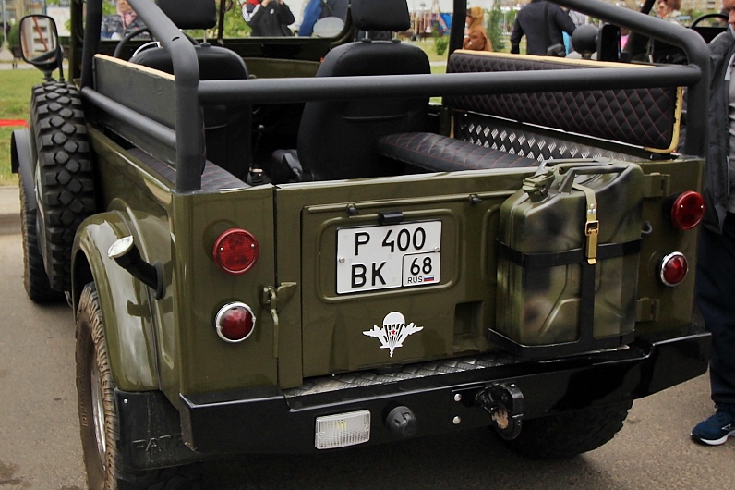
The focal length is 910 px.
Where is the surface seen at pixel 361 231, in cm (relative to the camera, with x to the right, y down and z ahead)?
(-2, -4, 257)

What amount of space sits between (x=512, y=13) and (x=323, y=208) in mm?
37377

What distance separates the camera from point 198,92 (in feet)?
7.54

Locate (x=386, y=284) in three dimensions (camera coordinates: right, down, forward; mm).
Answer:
(55, 113, 2646)

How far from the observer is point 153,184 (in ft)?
8.56

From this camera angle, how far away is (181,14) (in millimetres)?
3501

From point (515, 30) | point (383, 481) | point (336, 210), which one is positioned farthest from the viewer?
point (515, 30)

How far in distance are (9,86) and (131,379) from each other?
60.3ft

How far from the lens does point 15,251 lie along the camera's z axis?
667 centimetres

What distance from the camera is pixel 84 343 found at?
3.22 meters

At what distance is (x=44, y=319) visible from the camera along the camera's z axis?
17.2ft

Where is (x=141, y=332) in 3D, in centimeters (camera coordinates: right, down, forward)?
(-67, 26, 270)

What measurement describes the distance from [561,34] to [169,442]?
8.39 meters

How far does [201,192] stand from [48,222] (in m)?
1.76

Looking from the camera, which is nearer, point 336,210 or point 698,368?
point 336,210

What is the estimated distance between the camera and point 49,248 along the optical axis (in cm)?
391

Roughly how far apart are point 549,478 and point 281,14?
12.6ft

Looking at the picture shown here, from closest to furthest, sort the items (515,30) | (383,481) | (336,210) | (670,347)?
(336,210) → (670,347) → (383,481) → (515,30)

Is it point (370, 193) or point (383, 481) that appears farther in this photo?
point (383, 481)

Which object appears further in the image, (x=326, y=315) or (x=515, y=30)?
(x=515, y=30)

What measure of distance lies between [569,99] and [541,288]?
123 cm

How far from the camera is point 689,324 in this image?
10.2 ft

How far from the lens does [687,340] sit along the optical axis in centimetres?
300
